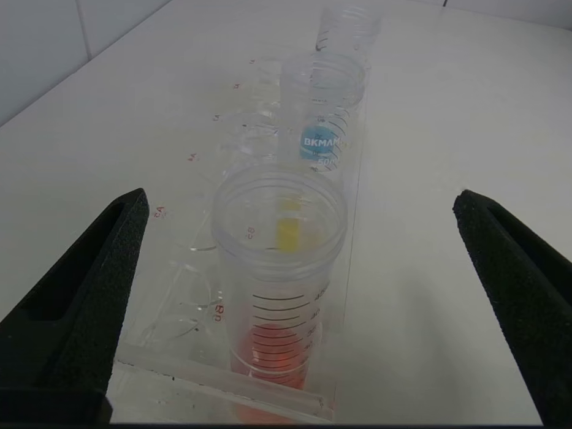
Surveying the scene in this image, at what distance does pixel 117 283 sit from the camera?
9.4 centimetres

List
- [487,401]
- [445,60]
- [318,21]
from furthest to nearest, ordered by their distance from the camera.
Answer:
[318,21] → [445,60] → [487,401]

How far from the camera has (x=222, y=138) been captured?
0.320m

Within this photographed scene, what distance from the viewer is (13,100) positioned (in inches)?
12.02

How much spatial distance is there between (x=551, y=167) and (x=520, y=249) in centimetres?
31.6

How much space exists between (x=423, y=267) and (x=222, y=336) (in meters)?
0.132

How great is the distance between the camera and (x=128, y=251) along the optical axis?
102mm

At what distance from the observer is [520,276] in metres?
0.092

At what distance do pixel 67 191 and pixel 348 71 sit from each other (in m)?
0.309

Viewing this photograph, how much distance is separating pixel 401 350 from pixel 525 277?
133 mm

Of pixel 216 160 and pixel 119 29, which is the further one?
pixel 119 29

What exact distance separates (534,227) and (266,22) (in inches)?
15.56

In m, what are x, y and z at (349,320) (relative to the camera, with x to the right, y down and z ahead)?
(0.035, 0.058, 0.218)

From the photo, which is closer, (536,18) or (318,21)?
(318,21)

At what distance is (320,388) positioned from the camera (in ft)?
0.621

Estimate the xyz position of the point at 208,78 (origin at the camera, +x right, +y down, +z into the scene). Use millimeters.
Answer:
(-77, -135, 388)

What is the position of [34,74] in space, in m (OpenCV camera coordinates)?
(-0.212, -0.118, 0.320)

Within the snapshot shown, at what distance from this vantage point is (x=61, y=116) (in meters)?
0.312

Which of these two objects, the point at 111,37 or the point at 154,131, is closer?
the point at 154,131

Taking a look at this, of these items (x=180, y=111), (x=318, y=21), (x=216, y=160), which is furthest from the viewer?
(x=318, y=21)

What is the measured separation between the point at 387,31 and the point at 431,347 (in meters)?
0.463

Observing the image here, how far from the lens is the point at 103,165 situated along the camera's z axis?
280 mm

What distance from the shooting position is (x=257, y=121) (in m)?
0.344
